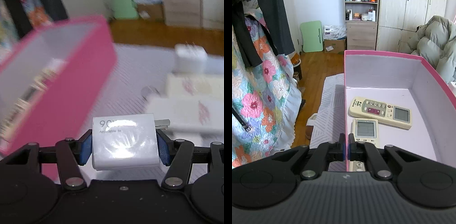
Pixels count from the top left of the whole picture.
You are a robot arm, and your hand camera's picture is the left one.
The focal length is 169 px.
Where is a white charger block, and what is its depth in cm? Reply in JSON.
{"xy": [124, 133], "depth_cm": 12.6}
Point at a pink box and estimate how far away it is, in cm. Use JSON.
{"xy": [72, 83], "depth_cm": 24.3}
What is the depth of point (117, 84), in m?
0.33
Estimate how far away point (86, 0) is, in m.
1.84
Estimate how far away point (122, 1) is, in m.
2.17
